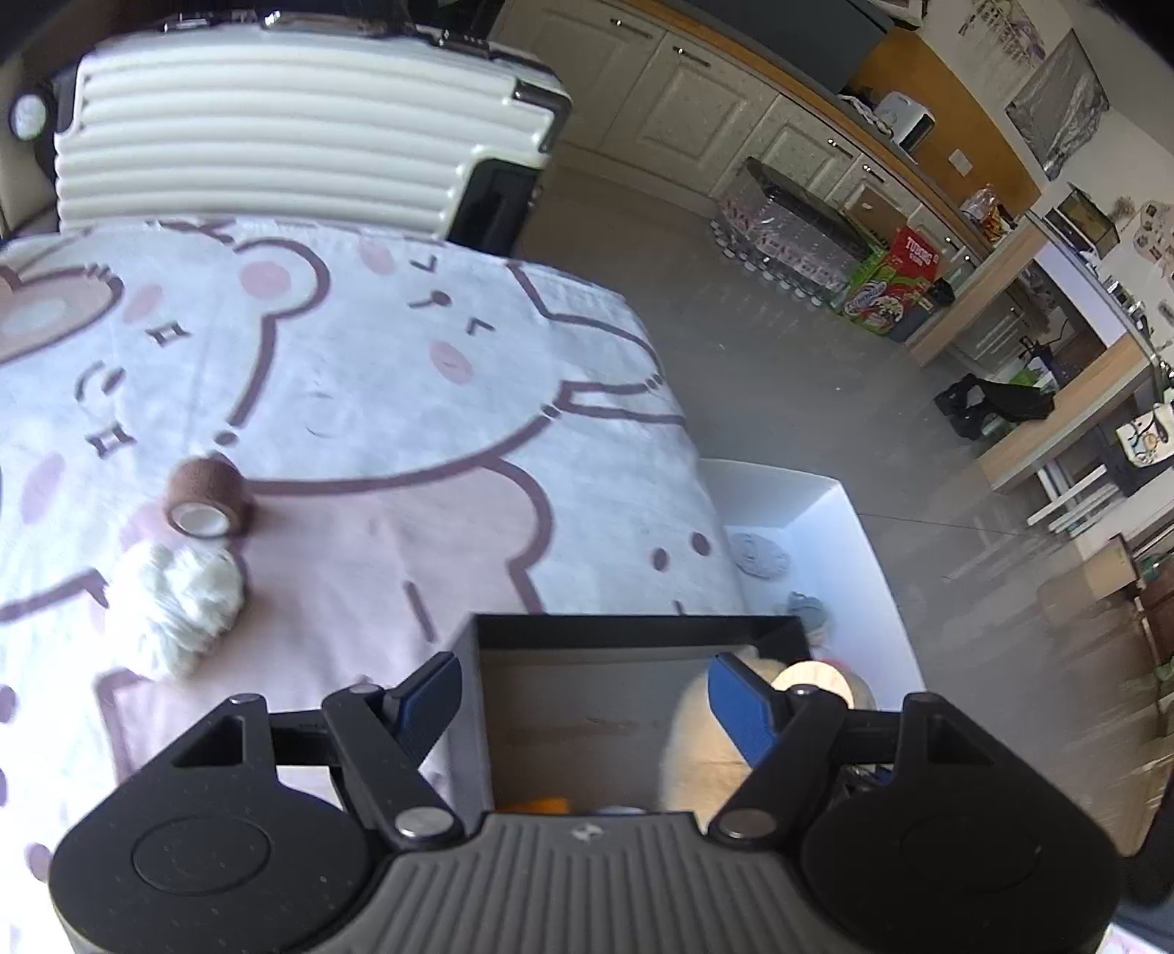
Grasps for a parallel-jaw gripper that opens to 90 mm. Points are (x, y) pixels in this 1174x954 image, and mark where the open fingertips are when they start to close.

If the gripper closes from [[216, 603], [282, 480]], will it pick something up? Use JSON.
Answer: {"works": false, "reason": "slips"}

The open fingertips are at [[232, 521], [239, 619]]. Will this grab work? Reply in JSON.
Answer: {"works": false, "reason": "finger_hits_object"}

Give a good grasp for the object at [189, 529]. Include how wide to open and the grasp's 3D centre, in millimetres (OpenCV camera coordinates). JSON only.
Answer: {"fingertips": [[158, 505], [263, 511]], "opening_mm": 64, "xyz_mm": [-203, -15, 245]}

